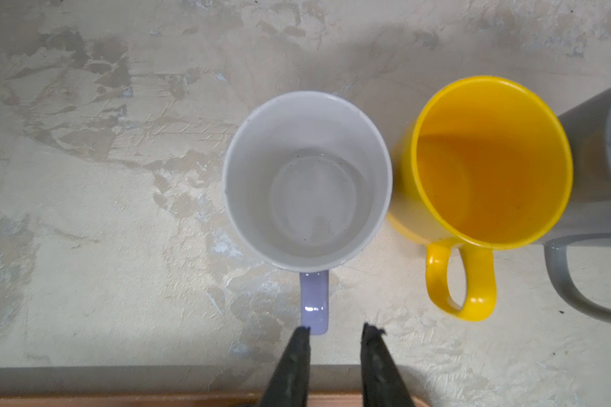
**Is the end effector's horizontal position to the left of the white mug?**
nope

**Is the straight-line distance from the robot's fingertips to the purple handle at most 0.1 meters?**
yep

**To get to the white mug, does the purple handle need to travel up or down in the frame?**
up

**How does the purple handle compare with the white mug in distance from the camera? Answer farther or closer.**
closer

